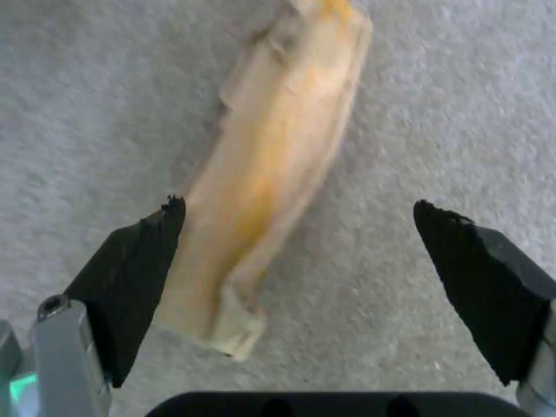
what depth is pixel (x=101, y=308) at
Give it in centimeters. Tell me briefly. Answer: Pixel (x=101, y=308) appears at a camera distance of 7.0 centimeters.
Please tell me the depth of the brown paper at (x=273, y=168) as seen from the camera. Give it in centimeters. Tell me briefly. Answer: The camera sees the brown paper at (x=273, y=168) at a depth of 16.4 centimeters.
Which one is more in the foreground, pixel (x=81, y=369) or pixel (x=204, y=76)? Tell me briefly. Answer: In the comparison between pixel (x=81, y=369) and pixel (x=204, y=76), the closer to the camera is pixel (x=81, y=369).
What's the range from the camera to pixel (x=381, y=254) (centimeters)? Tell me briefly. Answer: The distance between the lens and pixel (x=381, y=254) is 20.1 centimeters.
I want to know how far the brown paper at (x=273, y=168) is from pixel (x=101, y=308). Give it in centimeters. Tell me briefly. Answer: Going straight from the brown paper at (x=273, y=168) to pixel (x=101, y=308) covers 10.9 centimeters.
